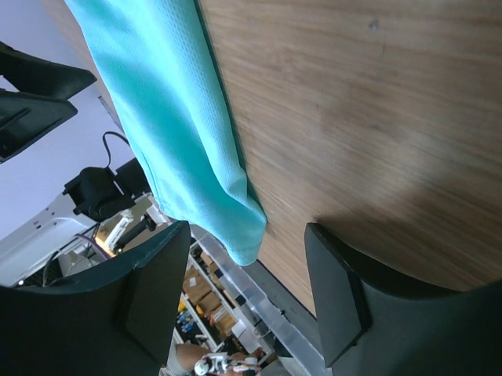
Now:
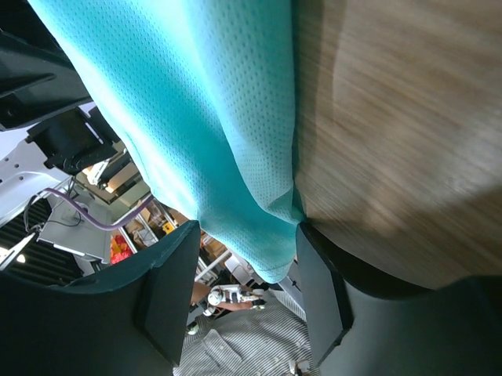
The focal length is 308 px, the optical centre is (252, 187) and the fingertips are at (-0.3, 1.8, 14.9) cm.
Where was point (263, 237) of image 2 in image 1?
[233, 224]
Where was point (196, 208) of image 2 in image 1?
[188, 205]
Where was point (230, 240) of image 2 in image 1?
[209, 223]
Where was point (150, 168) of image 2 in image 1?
[159, 184]
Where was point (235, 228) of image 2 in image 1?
[212, 213]
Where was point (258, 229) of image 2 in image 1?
[229, 217]
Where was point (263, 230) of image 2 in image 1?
[233, 218]
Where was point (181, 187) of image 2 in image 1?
[179, 190]
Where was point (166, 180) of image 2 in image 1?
[169, 190]
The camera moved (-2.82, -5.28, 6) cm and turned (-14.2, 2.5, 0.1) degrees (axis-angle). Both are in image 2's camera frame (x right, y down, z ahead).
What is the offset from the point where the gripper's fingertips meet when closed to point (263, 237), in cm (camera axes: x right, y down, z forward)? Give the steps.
In image 1: (233, 224)
Lens distortion: small
With the camera's turn undone = (233, 224) rotated by (14.2, -2.5, -0.1) degrees = (219, 147)
Parallax in y = 147 - 237 = -90 px
Pixels from centre = 147 - 187 = -40 px
Depth = (focal length · move down - pixels from centre · move ahead) / parallax = (308 · (-5.28) - (-40) · 6) / (-90) = (-1626.24 - (-240)) / (-90) = -1386.24 / (-90) = 15.4 cm
Right of the camera = (x - centre x) · depth / focal length = (263 - 252) · 15.4 / 308 = 0.6 cm
Down from the camera = (y - centre y) · depth / focal length = (237 - 187) · 15.4 / 308 = 2.5 cm
Offset = (right, down, depth) - fingertips = (0.6, 2.5, 15.4) - (-0.3, 1.8, 14.9) = (0.9, 0.7, 0.5) cm
Between the fingers? yes
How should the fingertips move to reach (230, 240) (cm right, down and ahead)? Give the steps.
In image 1: (209, 223)
Lens distortion: small
With the camera's turn undone = (209, 223) rotated by (14.2, -2.5, -0.1) degrees = (195, 146)
Parallax in y = 146 - 240 = -94 px
Pixels from centre = 146 - 187 = -41 px
Depth = (focal length · move down - pixels from centre · move ahead) / parallax = (308 · (-5.28) - (-41) · 6) / (-94) = (-1626.24 - (-246)) / (-94) = -1380.24 / (-94) = 14.7 cm
Right of the camera = (x - centre x) · depth / focal length = (230 - 252) · 14.7 / 308 = -1.0 cm
Down from the camera = (y - centre y) · depth / focal length = (240 - 187) · 14.7 / 308 = 2.5 cm
Offset = (right, down, depth) - fingertips = (-1.0, 2.5, 14.7) - (-0.3, 1.8, 14.9) = (-0.7, 0.7, -0.2) cm
Between the fingers? yes
